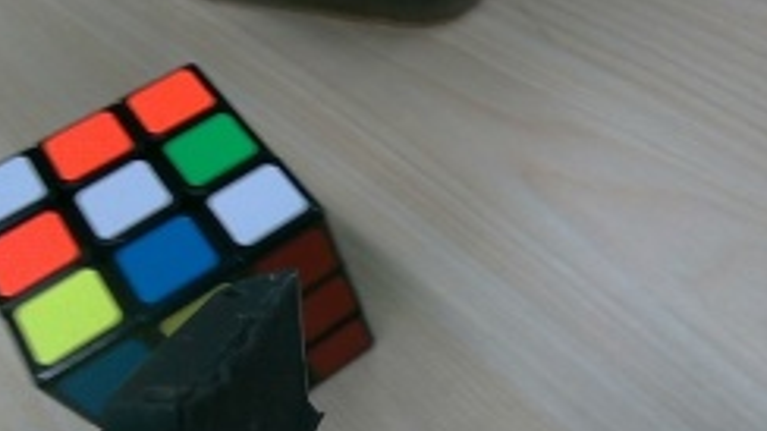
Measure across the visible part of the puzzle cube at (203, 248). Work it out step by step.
True span ≈ 5.4 cm
Edge pixels: (16, 342), (308, 196)
Span in the image = √((308 - 16)² + (342 - 196)²) = 326 px
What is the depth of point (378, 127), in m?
0.214
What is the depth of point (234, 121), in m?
0.138
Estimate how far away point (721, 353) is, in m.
0.167
